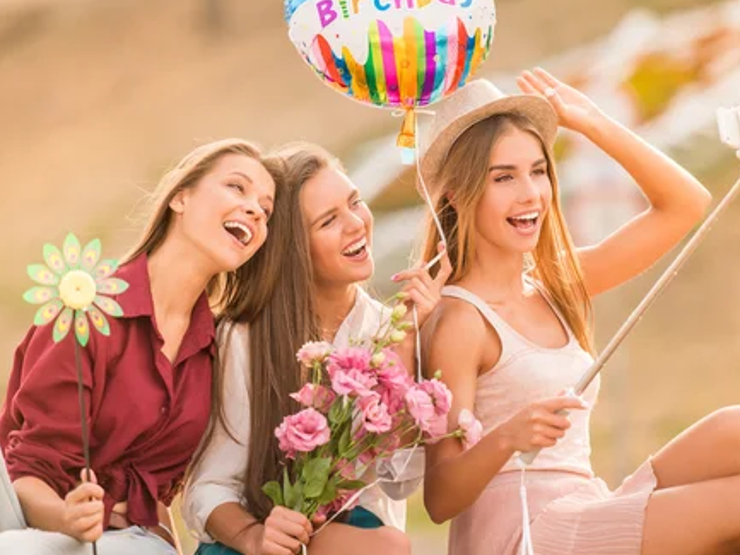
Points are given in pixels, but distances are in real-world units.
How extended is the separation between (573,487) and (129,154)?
15.5 meters

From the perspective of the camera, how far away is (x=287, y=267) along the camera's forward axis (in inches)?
231

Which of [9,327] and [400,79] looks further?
[9,327]

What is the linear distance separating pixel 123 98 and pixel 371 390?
15975 mm

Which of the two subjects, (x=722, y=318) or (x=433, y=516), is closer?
(x=433, y=516)

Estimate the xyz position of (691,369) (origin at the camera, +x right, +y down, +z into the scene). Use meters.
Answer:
(1.77, 0.51, 18.28)

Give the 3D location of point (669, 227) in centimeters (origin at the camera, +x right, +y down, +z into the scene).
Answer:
(57, -9, 632)

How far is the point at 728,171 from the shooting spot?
60.9 ft

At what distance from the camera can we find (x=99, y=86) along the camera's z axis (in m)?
21.3

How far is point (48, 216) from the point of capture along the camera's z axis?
814 inches

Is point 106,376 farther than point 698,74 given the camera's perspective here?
No

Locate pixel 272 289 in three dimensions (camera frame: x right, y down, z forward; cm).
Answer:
(-17, 2, 586)

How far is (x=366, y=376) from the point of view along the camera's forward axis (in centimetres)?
523

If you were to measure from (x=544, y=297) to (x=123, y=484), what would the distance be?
890mm

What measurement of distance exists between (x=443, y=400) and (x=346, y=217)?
0.79m

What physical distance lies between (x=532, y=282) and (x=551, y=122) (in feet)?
0.99

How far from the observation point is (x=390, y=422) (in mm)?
5220

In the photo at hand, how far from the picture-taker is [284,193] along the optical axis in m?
5.97

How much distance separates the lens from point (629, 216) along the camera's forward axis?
58.3 ft

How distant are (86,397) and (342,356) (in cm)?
46

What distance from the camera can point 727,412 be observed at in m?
5.34
